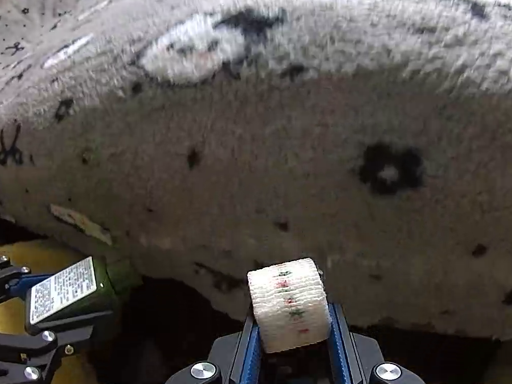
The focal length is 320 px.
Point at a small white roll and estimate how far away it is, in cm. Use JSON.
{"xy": [288, 295], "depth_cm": 11.1}
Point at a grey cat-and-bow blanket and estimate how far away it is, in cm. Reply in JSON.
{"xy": [455, 125], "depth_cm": 11.4}
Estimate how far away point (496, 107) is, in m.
0.104
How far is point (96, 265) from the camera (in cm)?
16.1
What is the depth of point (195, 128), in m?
0.153
